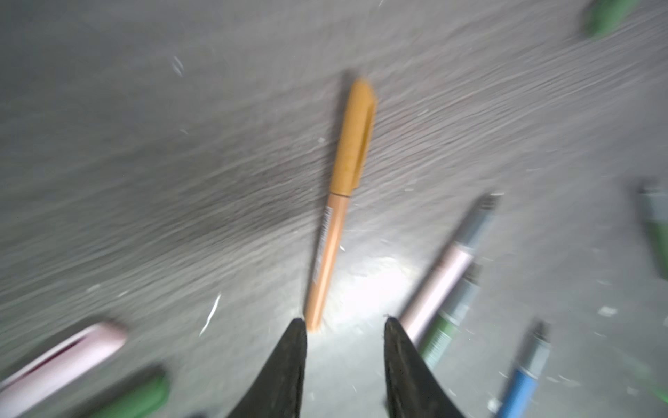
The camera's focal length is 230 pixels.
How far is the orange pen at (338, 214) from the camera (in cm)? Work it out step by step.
Actual size ≈ 13.8 cm
Edge pixels: (315, 330), (366, 81)
Size in the image = √((366 - 315)² + (330 - 81)²) = 254 px
Distance from the camera = focal length · actual size / size in the image = 230 · 13.8 / 254 = 12.5 cm
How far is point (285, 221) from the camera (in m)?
0.14
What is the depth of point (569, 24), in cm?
16.2
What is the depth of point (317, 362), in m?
0.16
